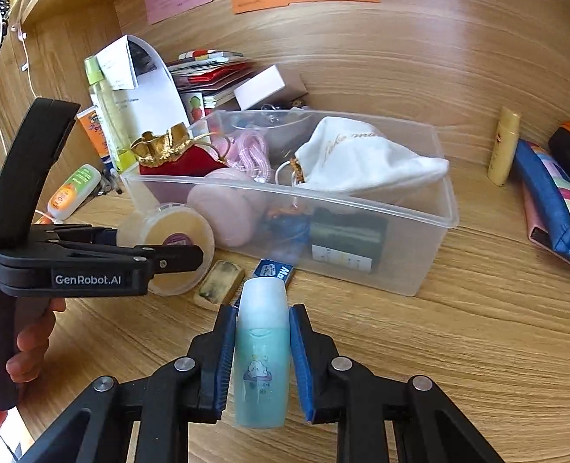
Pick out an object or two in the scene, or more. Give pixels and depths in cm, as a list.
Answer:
- bottle [262, 357]: 9.5 cm

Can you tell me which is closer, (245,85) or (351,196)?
(351,196)

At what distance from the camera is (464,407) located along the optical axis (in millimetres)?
103

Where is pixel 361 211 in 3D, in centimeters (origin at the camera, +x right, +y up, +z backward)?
(4.0, 1.1, -13.6)

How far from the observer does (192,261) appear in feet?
0.553

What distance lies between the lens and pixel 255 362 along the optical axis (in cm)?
9.4

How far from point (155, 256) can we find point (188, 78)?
0.236 metres

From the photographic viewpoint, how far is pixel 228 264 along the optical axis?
0.194 metres

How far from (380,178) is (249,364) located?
0.118m

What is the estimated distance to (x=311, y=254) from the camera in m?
0.177

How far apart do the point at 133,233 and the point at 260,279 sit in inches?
3.64

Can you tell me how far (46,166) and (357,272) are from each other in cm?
19.0

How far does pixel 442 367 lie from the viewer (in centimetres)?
12.5

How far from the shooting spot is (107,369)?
13.9cm

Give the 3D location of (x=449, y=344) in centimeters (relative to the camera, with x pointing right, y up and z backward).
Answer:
(10.6, -6.8, -13.6)

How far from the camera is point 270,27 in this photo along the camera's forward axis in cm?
29.0

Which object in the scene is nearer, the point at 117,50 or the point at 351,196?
the point at 351,196

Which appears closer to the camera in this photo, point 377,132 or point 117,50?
point 377,132
